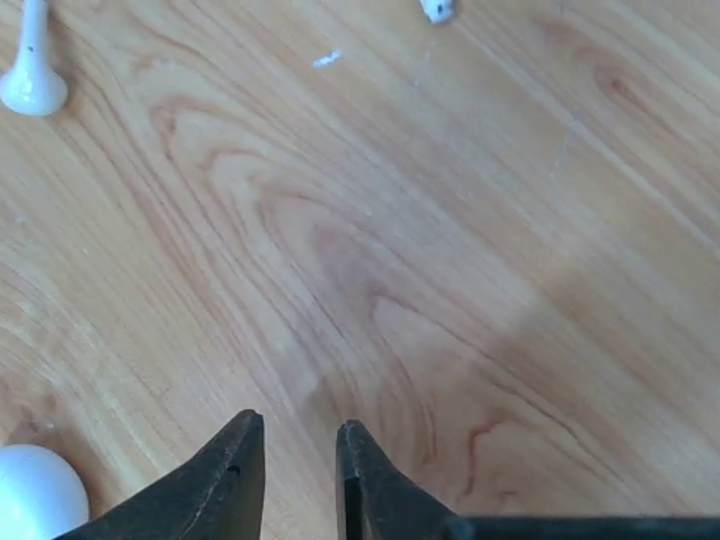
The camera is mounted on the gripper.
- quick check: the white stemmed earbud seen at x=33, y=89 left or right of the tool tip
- left
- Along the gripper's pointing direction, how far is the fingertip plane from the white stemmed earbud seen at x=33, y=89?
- about 7.6 centimetres
